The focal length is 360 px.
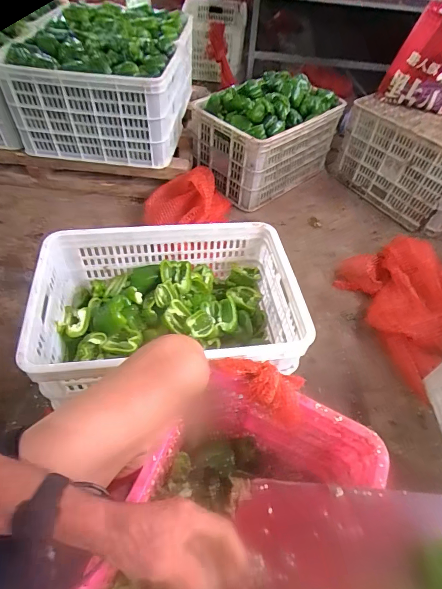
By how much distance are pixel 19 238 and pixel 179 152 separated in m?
0.634

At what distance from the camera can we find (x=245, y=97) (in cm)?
120.6

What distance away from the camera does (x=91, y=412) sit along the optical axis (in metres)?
0.401

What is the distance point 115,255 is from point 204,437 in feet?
1.529

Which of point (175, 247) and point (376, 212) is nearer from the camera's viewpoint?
point (175, 247)

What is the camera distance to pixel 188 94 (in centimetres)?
149.5

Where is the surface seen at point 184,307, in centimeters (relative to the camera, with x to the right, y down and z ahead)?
(-8.4, 3.0, 81.2)

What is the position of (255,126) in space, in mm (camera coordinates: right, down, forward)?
(113, -545, 1144)

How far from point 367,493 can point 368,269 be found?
29.62 inches

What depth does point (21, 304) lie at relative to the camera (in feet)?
3.241

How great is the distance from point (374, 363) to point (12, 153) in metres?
1.285

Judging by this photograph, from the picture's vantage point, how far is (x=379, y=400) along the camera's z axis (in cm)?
91.1

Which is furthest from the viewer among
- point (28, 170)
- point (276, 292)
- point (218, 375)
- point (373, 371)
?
point (28, 170)

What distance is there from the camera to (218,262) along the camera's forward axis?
3.068ft

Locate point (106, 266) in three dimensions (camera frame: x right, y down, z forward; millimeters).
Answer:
(-281, -69, 868)

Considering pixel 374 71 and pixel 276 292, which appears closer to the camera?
pixel 276 292

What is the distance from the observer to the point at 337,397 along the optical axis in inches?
35.28

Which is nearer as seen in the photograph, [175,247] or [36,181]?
[175,247]

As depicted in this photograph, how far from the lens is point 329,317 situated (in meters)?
1.049

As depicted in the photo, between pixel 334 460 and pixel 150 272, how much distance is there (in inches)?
22.33

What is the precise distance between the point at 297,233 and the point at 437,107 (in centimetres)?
69.7

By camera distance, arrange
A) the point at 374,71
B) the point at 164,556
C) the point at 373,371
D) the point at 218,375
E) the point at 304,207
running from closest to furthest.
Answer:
the point at 164,556
the point at 218,375
the point at 373,371
the point at 304,207
the point at 374,71

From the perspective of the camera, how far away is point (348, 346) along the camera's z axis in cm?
100.8
